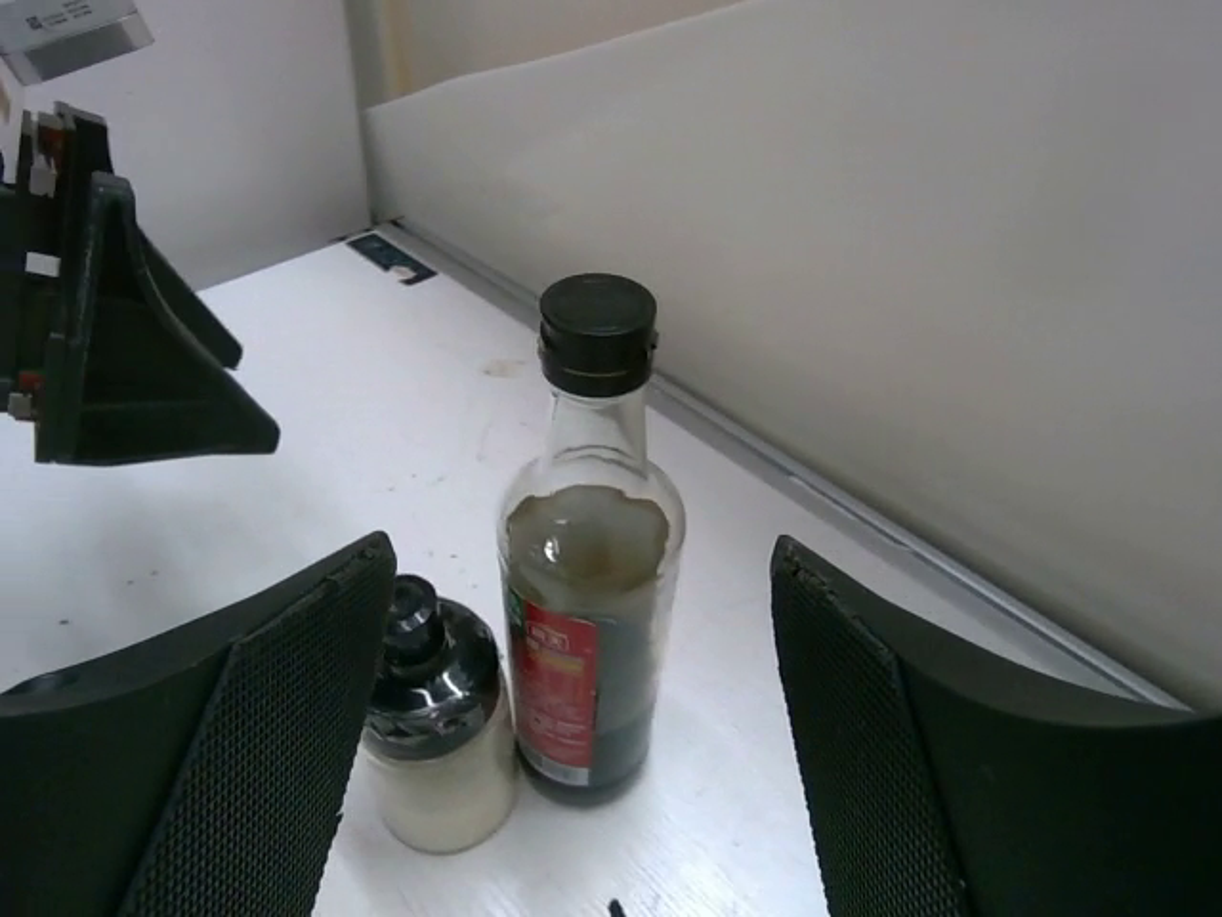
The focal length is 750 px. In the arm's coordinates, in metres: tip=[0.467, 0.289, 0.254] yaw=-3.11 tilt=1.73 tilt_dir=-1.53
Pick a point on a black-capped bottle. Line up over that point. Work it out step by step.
Black-capped bottle: pixel (592, 530)
Spot straight below the gripper: below the image
Error right in the image ≈ 0.002 m
Error up in the image ≈ 0.062 m
Image right, in the arm's axes = (cos(yaw), sin(yaw)) = (cos(-3.11), sin(-3.11)) = (-1.000, -0.032)
Image up, in the arm's axes = (-sin(yaw), cos(yaw)) = (0.032, -1.000)
Move = error right × image right + error up × image up = 0.002 × (-1.000, -0.032) + 0.062 × (0.032, -1.000) = (0.000, -0.062) m
Goal = tip + move = (0.467, 0.289) + (0.000, -0.062) = (0.467, 0.227) m
Distance to move = √(0.000² + (-0.062)²) = 0.062 m
Lined up already (within 0.02 m)? 0.062 ≥ 0.02, so no
